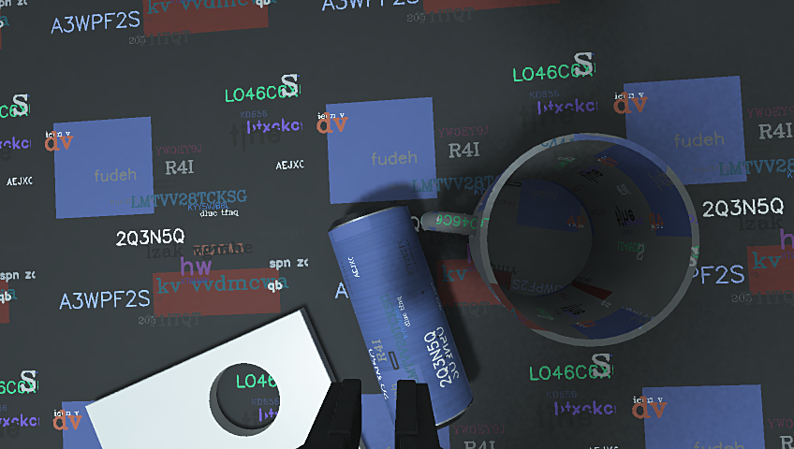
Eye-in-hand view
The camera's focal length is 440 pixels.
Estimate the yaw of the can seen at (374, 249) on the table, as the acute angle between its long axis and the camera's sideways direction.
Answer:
71°
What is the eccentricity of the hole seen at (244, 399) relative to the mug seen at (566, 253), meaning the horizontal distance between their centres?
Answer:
8.8 inches
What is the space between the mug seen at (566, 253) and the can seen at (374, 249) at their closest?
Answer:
0.4 inches
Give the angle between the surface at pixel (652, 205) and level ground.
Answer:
89°
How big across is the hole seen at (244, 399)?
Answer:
2.0 inches
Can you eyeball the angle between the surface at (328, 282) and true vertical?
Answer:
90°
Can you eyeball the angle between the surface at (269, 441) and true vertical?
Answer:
90°
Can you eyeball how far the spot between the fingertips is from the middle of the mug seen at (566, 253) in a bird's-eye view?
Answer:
4.2 inches
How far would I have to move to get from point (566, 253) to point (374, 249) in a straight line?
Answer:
5.1 inches
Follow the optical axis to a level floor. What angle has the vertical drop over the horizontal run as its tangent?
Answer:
86°
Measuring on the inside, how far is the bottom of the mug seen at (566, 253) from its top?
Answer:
4.0 inches
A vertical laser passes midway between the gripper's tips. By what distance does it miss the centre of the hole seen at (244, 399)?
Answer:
4.6 inches
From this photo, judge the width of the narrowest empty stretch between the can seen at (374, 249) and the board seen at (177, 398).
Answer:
1.3 inches
